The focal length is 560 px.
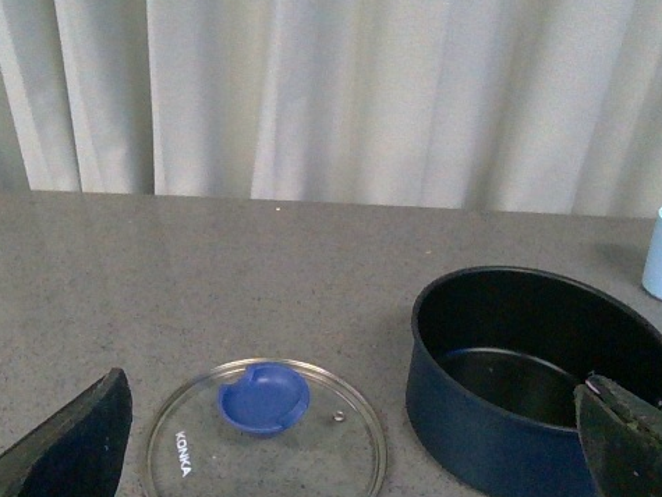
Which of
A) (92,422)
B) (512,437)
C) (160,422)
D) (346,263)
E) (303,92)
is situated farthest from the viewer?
(303,92)

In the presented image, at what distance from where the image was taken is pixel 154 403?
16.13 inches

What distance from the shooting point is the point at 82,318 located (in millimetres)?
499

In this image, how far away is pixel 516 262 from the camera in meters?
0.625

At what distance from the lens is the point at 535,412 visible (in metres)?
0.421

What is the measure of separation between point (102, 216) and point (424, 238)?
39.9 cm

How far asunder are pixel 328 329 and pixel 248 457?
0.159 m

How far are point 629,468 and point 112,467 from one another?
83 mm

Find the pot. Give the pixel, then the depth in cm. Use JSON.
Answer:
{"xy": [541, 380], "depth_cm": 45.1}

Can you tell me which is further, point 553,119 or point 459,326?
point 553,119

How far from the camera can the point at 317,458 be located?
373 millimetres

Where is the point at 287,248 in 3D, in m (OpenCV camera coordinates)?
(-0.050, 0.000, 0.631)

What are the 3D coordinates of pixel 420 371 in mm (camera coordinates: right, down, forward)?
(59, 82, 372)

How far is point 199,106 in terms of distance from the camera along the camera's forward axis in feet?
2.194

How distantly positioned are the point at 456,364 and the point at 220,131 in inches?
16.35

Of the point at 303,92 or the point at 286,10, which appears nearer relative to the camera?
the point at 286,10

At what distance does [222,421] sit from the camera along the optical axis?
39.8cm

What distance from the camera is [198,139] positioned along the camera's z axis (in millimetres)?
693
